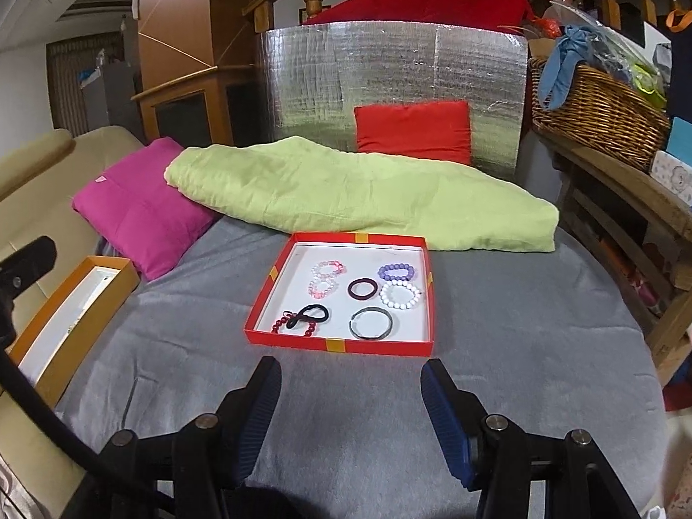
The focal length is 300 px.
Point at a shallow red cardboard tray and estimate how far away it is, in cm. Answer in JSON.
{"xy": [393, 348], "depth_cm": 38.9}
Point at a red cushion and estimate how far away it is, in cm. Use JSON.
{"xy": [426, 129], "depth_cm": 92.1}
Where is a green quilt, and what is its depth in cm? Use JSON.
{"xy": [289, 185], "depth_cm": 64.4}
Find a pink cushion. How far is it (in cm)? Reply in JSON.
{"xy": [130, 205], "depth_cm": 56.9}
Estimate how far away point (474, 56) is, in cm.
76.2
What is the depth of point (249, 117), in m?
1.04
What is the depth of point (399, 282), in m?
0.51
